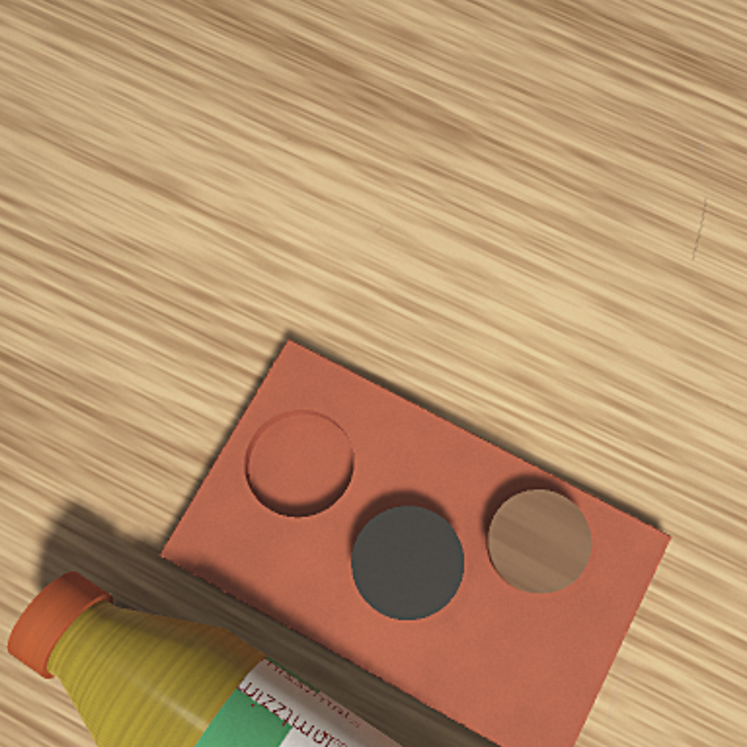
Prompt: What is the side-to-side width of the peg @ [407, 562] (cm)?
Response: 3.7

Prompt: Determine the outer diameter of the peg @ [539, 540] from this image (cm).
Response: 3.4

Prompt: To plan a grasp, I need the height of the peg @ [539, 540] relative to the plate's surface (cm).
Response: 0.8

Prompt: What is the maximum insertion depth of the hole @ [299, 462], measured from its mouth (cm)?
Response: 0.7

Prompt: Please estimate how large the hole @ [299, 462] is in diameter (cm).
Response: 3.8

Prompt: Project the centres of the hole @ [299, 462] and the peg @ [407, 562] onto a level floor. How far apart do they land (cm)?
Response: 5.1

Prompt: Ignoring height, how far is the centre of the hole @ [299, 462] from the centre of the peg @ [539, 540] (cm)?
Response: 8.5

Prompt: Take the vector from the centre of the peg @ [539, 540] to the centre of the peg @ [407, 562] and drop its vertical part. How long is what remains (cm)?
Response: 4.3

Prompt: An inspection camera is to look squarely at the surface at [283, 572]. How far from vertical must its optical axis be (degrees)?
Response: 0

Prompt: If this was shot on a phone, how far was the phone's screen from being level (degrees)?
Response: 17

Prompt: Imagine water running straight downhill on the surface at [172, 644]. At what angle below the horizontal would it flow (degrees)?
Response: 50

